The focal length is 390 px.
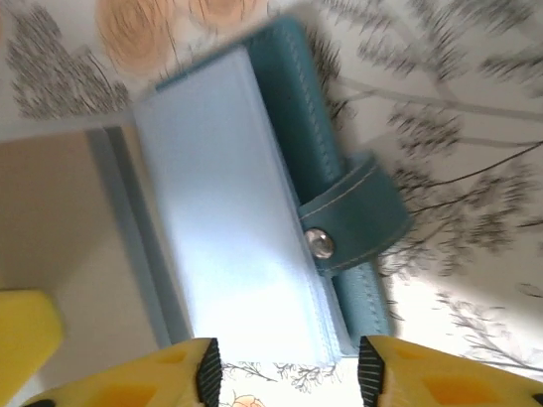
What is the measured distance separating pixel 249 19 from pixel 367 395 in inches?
4.31

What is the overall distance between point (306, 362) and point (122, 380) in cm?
6.2

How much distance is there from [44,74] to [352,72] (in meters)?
0.146

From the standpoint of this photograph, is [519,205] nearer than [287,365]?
Yes

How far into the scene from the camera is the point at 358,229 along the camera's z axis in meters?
0.100

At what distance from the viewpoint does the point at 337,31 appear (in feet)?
0.351

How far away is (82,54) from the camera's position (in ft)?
0.532

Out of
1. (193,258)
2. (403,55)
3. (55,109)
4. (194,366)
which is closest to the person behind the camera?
(194,366)

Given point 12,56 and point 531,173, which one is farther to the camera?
point 12,56

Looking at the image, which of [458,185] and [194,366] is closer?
[194,366]

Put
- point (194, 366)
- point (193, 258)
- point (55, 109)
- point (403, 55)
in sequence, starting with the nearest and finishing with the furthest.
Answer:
1. point (194, 366)
2. point (403, 55)
3. point (193, 258)
4. point (55, 109)

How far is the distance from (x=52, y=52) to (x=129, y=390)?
159 mm

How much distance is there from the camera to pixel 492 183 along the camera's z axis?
96 millimetres

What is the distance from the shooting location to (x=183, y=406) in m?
0.063

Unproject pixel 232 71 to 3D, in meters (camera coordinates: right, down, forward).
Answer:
(-0.011, -0.036, 0.108)

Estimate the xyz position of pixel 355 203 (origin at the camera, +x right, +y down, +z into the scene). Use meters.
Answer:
(0.022, 0.000, 0.099)

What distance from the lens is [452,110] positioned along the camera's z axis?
0.097 metres

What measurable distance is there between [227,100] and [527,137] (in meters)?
0.078

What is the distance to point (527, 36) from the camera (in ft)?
0.280

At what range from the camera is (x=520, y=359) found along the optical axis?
0.333ft

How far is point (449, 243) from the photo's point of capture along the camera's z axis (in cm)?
10.4

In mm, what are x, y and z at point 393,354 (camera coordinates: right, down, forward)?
(25, 30, 77)

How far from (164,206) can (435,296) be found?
0.091m
